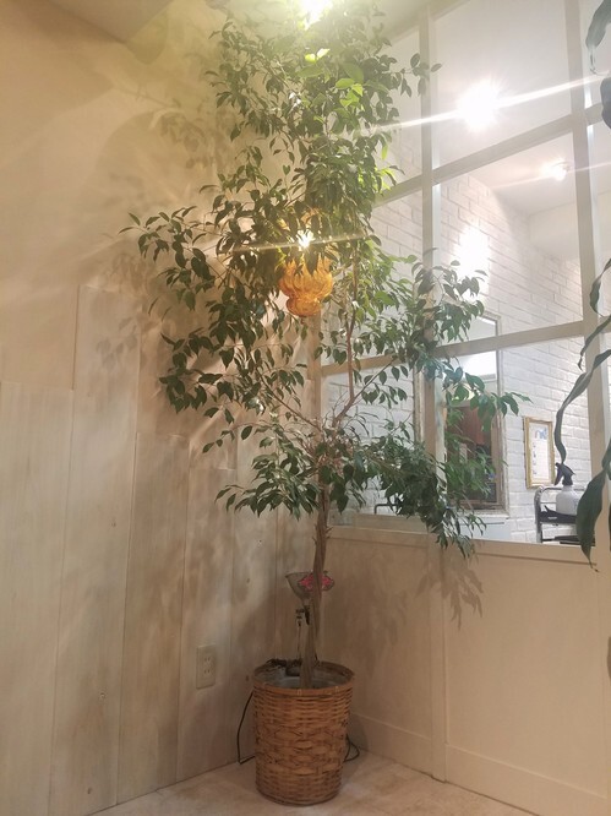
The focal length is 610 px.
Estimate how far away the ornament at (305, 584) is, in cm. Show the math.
Edge pixels: (292, 591), (328, 574)
True size ~ 12.5 cm
Size in the image = sqrt((328 - 292)**2 + (591 - 574)**2) = 40 px
Depth = focal length * true size / size in the image = 610 * 12.5 / 40 = 190.6 cm
